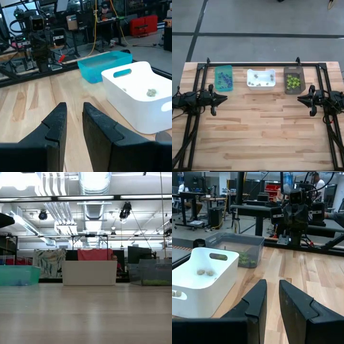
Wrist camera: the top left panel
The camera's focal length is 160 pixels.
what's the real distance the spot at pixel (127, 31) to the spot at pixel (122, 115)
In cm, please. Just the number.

379.0

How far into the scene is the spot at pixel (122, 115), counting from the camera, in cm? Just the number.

37.2

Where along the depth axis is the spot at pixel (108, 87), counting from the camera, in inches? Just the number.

16.4

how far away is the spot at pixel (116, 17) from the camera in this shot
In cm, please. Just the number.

319.1

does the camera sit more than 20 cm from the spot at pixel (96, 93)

Yes.

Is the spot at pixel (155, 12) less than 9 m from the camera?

Yes.

